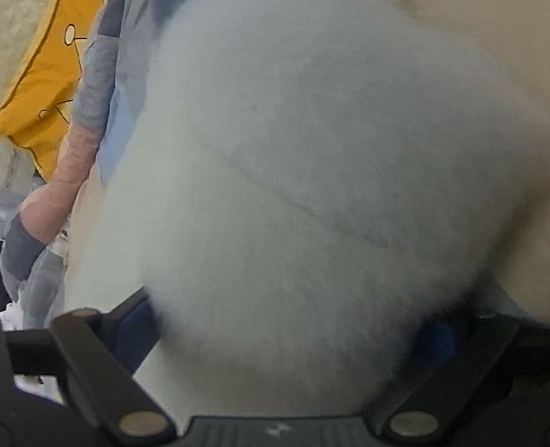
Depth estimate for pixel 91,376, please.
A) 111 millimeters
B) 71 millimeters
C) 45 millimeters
B
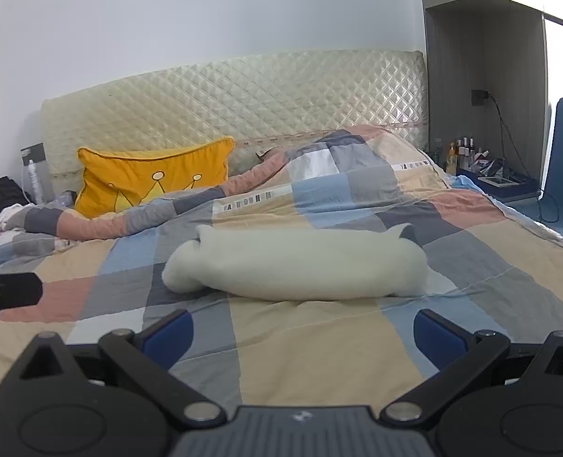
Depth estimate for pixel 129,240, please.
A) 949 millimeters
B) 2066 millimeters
A
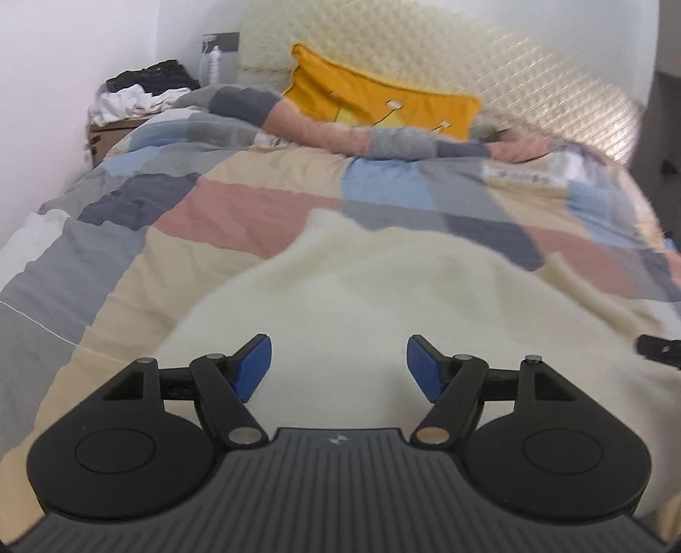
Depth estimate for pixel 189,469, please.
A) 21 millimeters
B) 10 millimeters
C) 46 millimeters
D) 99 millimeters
C
